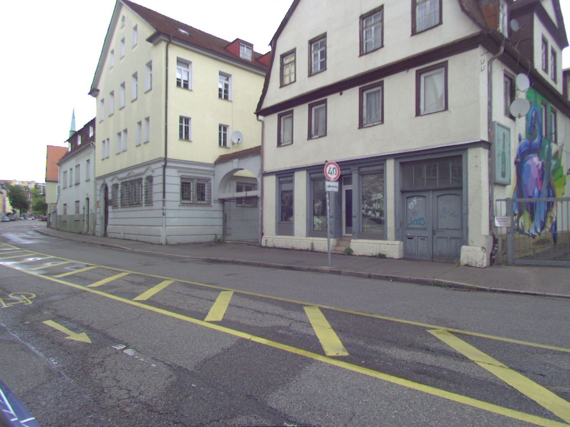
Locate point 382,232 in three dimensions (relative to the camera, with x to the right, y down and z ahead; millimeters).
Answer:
(3595, 681, 13178)

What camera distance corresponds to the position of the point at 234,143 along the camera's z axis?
21307mm

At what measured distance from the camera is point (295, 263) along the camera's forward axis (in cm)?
1173

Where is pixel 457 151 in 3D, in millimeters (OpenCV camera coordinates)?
(5346, -1888, 11095)

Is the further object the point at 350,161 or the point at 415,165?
the point at 350,161

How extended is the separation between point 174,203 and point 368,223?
1097 cm

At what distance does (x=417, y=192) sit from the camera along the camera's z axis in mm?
12227

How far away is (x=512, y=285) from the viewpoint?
8.24 meters

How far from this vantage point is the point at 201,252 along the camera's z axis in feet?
52.9

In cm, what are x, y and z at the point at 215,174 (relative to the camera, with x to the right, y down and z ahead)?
(-414, -227, 2097)

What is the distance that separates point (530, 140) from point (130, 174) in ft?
67.9

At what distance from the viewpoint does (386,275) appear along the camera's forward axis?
942 cm

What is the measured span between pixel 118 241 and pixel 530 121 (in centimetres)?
2243

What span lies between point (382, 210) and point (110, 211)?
19610 mm

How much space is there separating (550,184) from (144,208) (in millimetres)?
20133

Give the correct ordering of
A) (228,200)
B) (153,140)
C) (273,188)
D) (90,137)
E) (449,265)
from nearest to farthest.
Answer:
1. (449,265)
2. (273,188)
3. (153,140)
4. (228,200)
5. (90,137)

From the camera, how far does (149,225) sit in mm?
19954

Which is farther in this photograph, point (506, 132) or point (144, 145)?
point (144, 145)

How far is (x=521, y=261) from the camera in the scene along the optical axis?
1062 cm

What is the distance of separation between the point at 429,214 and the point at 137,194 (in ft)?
55.6

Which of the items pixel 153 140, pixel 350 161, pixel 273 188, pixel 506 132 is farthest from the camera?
pixel 153 140

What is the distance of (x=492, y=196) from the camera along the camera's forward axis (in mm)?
10838

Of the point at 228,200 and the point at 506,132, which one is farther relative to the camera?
the point at 228,200
